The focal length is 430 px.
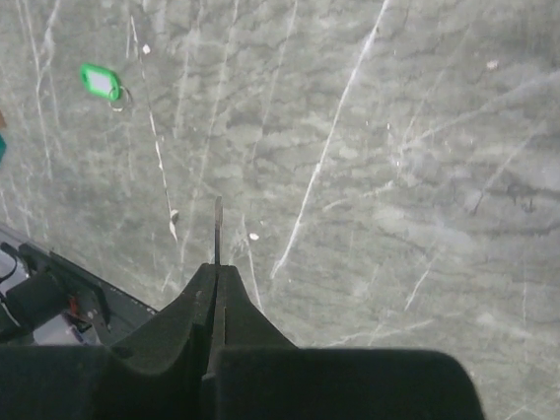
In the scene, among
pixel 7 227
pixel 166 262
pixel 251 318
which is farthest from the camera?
pixel 7 227

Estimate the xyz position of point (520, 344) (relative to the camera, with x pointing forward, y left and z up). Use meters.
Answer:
(0.216, -0.115, -0.065)

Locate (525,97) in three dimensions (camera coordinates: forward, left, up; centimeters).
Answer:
(17.1, -9.1, 4.2)

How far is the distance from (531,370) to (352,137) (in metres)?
0.143

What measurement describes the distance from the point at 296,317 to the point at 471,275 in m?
0.129

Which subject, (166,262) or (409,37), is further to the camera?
(166,262)

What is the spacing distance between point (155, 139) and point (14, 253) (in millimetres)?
444

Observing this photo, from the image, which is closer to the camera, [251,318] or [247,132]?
[251,318]

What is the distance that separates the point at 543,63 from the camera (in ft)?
0.537

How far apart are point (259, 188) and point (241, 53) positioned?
8.1 centimetres

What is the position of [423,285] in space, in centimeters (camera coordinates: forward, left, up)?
(23.3, -7.5, -4.0)

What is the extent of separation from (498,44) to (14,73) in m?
0.413

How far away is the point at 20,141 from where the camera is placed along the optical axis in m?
0.450

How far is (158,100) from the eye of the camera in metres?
0.289

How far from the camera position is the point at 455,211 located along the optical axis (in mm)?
206

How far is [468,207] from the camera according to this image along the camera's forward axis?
202 millimetres

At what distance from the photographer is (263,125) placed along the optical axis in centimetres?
24.7

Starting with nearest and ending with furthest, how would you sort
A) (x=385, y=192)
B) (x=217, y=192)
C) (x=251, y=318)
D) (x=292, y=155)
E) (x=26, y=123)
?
(x=251, y=318)
(x=385, y=192)
(x=292, y=155)
(x=217, y=192)
(x=26, y=123)

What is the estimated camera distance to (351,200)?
0.772ft

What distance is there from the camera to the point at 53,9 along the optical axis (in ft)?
1.026

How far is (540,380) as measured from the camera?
0.716ft

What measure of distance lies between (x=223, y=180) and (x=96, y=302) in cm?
30.5

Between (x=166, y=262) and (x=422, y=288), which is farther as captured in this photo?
(x=166, y=262)
